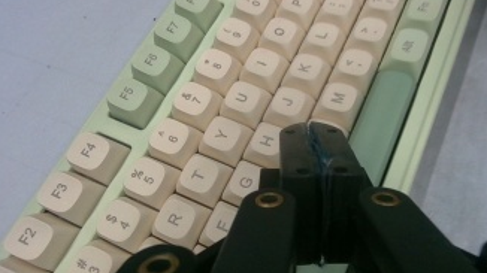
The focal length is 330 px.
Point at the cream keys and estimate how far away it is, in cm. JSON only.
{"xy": [221, 133], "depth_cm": 13.3}
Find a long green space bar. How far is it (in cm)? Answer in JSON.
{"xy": [381, 111], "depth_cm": 13.1}
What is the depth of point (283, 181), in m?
0.084
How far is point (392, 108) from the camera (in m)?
0.131
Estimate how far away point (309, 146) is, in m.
0.100
